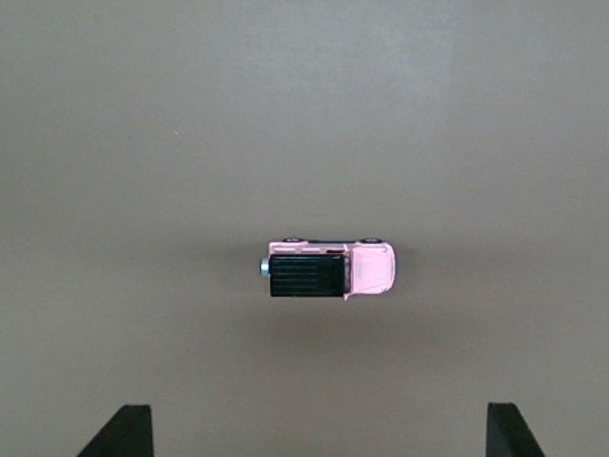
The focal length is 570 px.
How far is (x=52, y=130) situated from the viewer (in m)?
0.600

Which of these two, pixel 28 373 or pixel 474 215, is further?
pixel 28 373

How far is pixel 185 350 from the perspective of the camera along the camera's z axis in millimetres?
627

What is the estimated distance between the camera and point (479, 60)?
55.2cm

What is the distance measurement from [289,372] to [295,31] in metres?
0.356

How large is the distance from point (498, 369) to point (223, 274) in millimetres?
310

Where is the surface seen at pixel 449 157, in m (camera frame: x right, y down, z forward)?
(0.149, -0.072, 0.570)

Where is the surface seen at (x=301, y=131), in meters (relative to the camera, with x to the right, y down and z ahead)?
(-0.002, -0.099, 0.579)

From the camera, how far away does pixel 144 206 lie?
60.5cm

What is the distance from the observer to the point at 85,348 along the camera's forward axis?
25.04 inches

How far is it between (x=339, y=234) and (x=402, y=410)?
205 millimetres

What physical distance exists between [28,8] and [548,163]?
54.8 centimetres

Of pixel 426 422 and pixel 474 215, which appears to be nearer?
pixel 474 215

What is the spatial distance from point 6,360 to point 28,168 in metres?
0.210

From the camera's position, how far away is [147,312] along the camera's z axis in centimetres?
62.4

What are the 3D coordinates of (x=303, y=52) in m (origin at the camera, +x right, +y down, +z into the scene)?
(-0.001, -0.177, 0.566)

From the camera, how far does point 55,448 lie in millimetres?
658

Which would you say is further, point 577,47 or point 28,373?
point 28,373

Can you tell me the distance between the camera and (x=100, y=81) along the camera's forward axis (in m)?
0.588

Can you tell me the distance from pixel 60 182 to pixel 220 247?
177mm

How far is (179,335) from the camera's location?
0.625 metres
